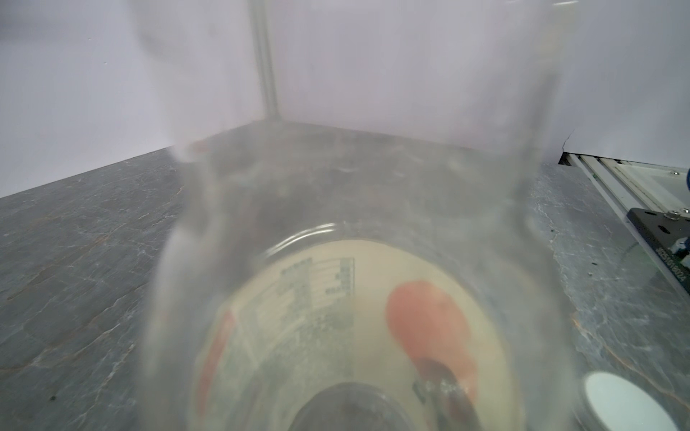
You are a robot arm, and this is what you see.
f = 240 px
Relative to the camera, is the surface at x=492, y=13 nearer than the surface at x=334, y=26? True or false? True
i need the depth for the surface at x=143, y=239 244 millimetres
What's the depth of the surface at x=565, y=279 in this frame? 209 millimetres
